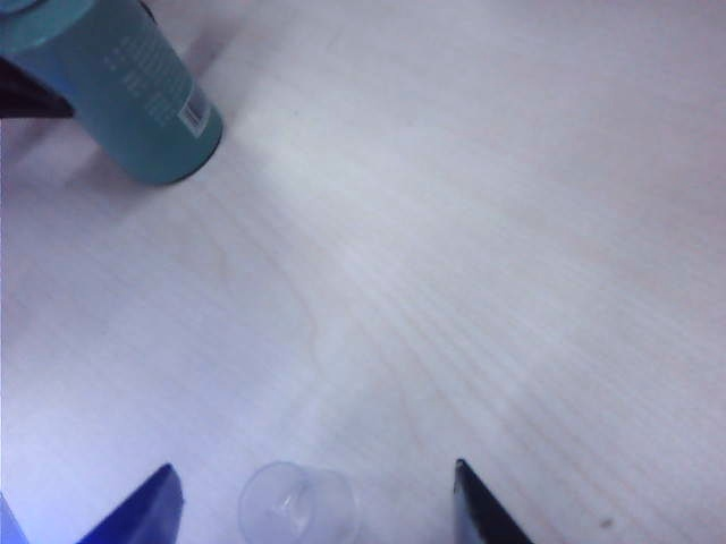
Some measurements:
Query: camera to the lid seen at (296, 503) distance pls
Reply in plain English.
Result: Roughly 14.2 centimeters from the viewpoint.
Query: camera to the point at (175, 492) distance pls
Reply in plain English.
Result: Roughly 9.2 centimeters from the viewpoint.
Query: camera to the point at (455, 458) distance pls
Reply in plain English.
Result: Roughly 13.5 centimeters from the viewpoint.
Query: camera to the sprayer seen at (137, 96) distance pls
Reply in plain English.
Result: Roughly 17.7 centimeters from the viewpoint.
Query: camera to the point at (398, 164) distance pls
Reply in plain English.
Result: Roughly 18.5 centimeters from the viewpoint.
